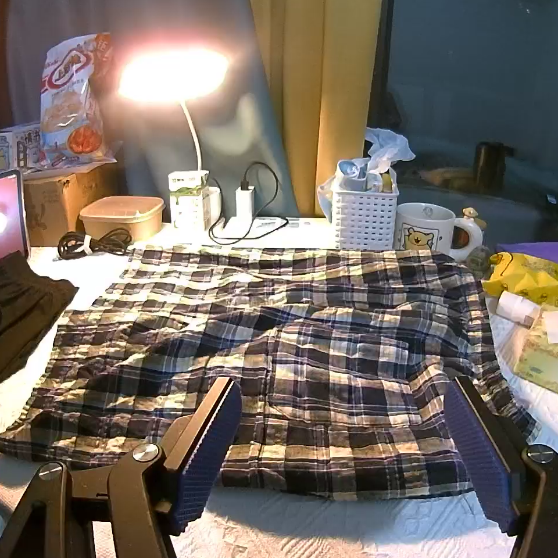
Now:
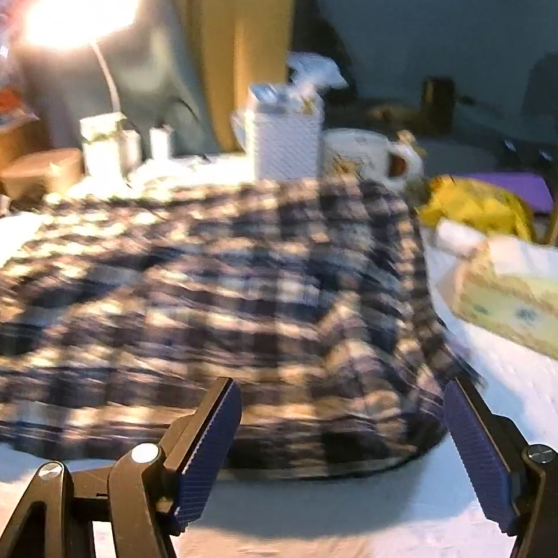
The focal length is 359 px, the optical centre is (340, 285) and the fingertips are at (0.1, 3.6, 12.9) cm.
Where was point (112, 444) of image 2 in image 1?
[255, 475]
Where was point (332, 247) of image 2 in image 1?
[417, 316]
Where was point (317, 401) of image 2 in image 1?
[421, 441]
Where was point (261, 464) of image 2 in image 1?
[382, 487]
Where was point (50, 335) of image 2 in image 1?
[177, 381]
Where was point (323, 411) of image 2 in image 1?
[427, 448]
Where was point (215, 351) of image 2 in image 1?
[335, 401]
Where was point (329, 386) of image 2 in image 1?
[426, 429]
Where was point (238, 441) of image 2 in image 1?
[362, 470]
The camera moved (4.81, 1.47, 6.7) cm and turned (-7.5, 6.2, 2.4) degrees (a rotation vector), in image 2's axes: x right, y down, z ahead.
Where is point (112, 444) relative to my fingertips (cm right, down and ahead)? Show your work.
Same point in image 1: (255, 475)
Lens distortion: too large to triangulate
Depth by eye ≈ 15.3 cm
Right of the camera ≈ -12.5 cm
Down from the camera ≈ 8.7 cm
From the fingertips = (right, down, depth) - fingertips = (-12.5, 8.7, 15.3) - (0.1, 3.6, 12.9) = (-12.6, 5.1, 2.4) cm
Would the fingertips close on that exact spot? no
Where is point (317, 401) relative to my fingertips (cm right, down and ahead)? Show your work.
Same point in image 1: (421, 441)
Lens distortion: too large to triangulate
Depth by eye ≈ 19.2 cm
Right of the camera ≈ -1.3 cm
Down from the camera ≈ 6.5 cm
From the fingertips = (right, down, depth) - fingertips = (-1.3, 6.5, 19.2) - (0.1, 3.6, 12.9) = (-1.4, 2.9, 6.3) cm
Would the fingertips close on that exact spot? no
